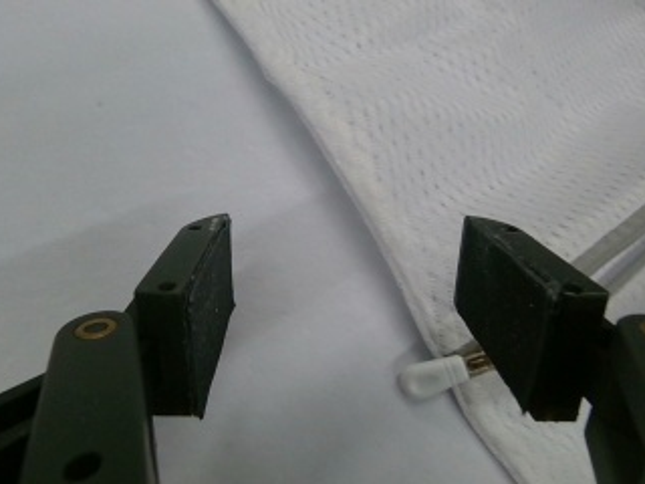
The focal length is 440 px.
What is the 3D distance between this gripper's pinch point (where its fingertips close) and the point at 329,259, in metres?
0.037

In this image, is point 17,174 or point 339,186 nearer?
point 17,174

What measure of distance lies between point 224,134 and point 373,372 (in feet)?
0.309

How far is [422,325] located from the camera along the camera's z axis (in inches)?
5.93

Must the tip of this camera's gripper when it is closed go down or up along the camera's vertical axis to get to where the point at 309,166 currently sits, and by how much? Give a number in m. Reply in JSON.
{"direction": "up", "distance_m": 0.029}

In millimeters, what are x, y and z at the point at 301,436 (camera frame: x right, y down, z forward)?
(-6, 57, 128)

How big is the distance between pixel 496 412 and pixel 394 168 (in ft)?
0.308

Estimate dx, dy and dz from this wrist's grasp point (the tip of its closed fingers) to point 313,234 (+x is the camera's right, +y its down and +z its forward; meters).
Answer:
(-0.008, -0.004, 0.037)

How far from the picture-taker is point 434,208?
0.170m

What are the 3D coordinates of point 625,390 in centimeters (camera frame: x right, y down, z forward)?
(4.3, 2.1, 6.4)

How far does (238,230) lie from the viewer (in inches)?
5.53

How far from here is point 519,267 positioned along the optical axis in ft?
0.273

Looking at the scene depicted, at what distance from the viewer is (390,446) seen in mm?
137

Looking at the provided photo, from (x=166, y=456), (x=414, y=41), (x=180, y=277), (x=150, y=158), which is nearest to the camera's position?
(x=180, y=277)

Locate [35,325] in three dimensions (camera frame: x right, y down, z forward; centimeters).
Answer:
(-7.6, 2.2, 11.2)

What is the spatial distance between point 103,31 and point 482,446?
0.624 feet

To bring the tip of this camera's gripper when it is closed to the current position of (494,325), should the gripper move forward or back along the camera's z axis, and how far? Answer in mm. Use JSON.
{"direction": "back", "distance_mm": 20}

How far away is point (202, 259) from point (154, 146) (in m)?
0.073

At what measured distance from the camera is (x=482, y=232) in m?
0.097

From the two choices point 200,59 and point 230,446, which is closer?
point 230,446

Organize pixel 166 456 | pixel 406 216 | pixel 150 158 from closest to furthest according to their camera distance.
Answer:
pixel 166 456, pixel 150 158, pixel 406 216

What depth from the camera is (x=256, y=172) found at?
0.490ft

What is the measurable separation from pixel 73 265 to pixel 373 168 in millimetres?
106

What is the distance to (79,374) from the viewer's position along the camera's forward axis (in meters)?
0.057

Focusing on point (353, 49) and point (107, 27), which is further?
point (353, 49)

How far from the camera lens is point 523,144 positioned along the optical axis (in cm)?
20.2

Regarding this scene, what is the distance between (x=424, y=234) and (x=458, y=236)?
0.052ft
